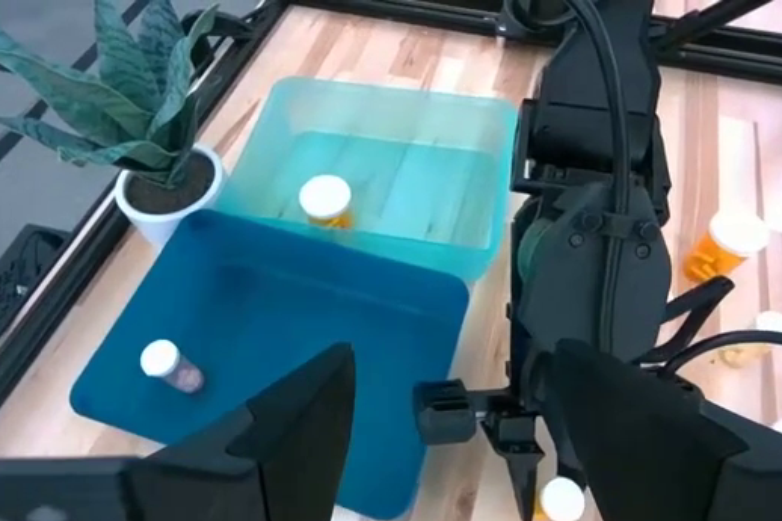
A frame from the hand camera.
0.028 meters wide hole, the white cap @ (323, 194) pass or not
1) Yes
2) No
2
which of the white cap @ (323, 194) and the bottle @ (166, 364) does the camera see from farther away
1) the bottle
2) the white cap
2
